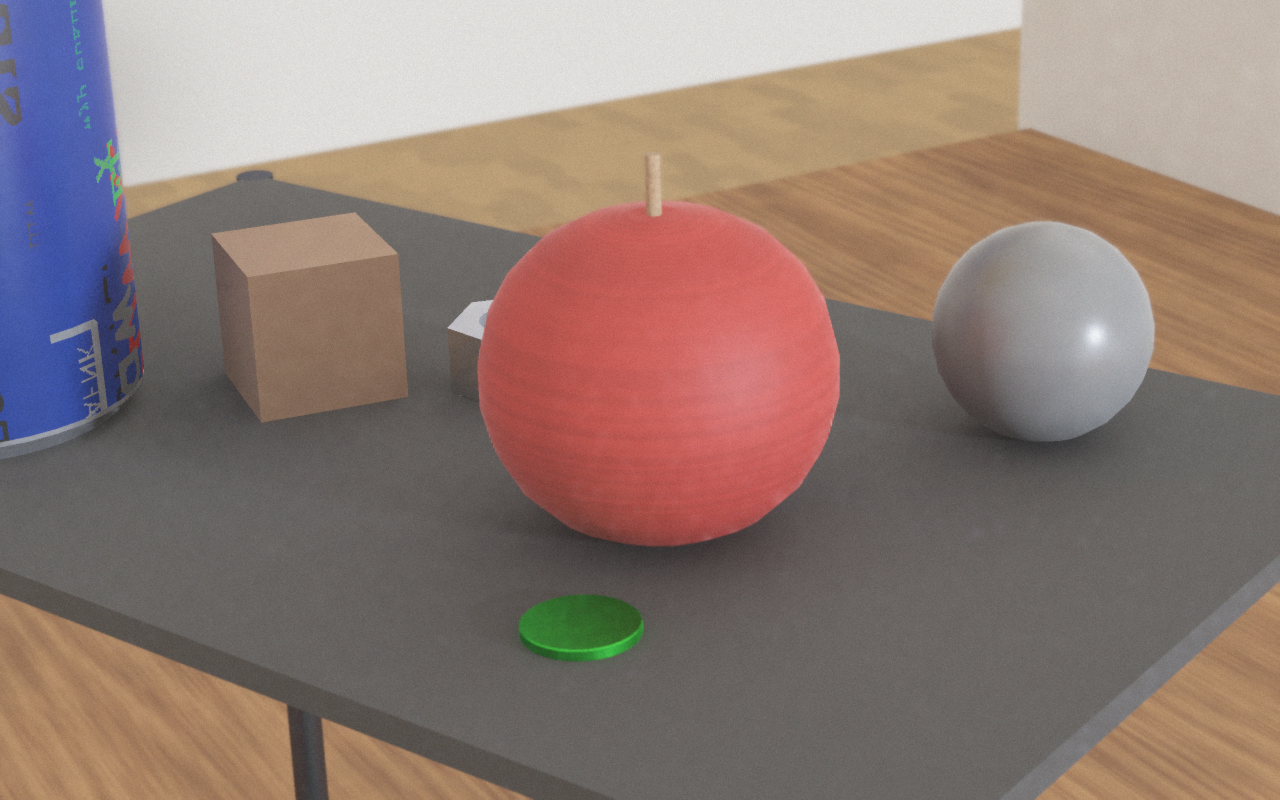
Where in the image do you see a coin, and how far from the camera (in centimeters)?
(580, 627), 38.0 centimeters

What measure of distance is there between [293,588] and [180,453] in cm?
6.5

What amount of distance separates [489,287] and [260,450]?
0.314 ft

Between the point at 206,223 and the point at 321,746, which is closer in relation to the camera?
the point at 206,223

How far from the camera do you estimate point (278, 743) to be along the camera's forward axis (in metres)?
0.86

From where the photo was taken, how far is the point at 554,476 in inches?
15.36

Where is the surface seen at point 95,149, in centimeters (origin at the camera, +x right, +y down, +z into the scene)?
(-10.0, -4.6, 45.0)

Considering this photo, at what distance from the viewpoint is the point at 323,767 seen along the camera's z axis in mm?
684

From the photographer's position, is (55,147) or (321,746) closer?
(55,147)

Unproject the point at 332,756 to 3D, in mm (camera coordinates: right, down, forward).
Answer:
(-107, 124, 848)

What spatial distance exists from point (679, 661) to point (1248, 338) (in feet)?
2.88

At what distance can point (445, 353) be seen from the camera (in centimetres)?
49.9

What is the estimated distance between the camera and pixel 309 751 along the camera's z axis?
2.227 ft

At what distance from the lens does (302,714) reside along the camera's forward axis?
674 mm

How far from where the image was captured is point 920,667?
14.52 inches

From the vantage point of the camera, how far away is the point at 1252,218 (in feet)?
4.50

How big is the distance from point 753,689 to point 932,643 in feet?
0.10

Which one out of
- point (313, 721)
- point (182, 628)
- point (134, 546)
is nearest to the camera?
point (182, 628)
